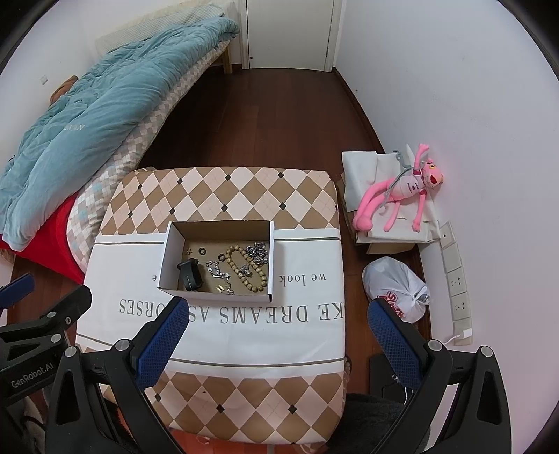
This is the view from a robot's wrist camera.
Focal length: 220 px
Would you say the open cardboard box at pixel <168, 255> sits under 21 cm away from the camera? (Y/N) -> N
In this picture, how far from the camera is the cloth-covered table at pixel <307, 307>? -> 35.5 cm
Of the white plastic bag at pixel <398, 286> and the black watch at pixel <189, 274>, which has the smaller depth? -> the black watch
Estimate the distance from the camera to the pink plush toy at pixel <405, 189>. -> 70.2 cm
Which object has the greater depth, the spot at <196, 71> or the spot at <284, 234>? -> the spot at <196, 71>
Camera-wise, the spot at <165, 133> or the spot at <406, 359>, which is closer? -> the spot at <406, 359>
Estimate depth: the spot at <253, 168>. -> 48.6 cm
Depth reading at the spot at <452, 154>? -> 52.9 cm
